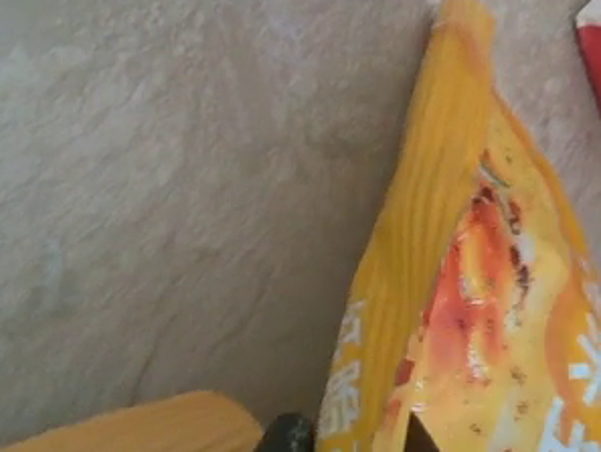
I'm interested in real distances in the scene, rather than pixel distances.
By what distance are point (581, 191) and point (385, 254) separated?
10.0 centimetres

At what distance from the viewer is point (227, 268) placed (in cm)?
12.5

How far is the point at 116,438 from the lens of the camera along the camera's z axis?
0.101 metres

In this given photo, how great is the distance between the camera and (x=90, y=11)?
110mm

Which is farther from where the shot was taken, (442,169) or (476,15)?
(476,15)

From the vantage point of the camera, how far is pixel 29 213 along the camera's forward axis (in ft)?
0.346

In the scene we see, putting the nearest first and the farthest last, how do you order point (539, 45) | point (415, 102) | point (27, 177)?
point (27, 177) → point (415, 102) → point (539, 45)

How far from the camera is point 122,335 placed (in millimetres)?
114

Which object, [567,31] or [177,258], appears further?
[567,31]

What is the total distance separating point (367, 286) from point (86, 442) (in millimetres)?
40

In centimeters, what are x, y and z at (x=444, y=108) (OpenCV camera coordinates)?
(2.3, -1.9, 12.3)

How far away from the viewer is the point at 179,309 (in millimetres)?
120

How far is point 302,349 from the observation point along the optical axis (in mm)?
134

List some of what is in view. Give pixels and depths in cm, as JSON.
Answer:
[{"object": "yellow snack packet", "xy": [545, 382], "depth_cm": 12.0}]

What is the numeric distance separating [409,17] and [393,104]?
0.018 m

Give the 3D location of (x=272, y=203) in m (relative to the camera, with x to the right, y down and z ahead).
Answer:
(-0.004, -0.004, 0.130)

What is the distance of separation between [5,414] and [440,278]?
5.9cm

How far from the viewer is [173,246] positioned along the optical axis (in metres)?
0.119
